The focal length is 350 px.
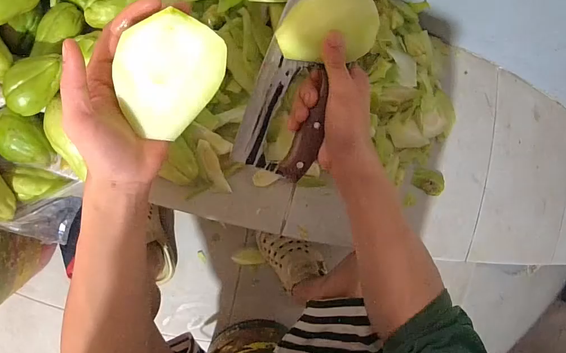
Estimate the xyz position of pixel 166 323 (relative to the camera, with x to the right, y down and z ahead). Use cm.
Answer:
(-28.3, 40.4, 82.8)

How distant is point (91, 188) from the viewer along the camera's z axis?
22.8 cm

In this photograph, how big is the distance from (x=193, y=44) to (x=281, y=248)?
0.638 meters

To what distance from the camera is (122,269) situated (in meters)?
0.251

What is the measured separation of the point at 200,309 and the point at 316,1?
789 mm

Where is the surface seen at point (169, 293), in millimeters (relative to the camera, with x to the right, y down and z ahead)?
(-277, 314, 830)

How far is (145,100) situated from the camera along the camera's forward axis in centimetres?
23.3

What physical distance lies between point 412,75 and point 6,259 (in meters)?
0.734

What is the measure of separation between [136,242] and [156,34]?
166mm

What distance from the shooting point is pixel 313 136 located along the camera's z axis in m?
0.346

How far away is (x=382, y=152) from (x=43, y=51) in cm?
52.1

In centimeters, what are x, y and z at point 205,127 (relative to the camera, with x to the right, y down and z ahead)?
(-10.5, -6.6, 45.9)

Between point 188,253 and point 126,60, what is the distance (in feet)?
2.246

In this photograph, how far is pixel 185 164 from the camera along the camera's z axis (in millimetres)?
453

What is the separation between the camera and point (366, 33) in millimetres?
312

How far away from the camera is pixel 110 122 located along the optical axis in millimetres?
217

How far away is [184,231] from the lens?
822 millimetres

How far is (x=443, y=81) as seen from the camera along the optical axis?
0.578 m
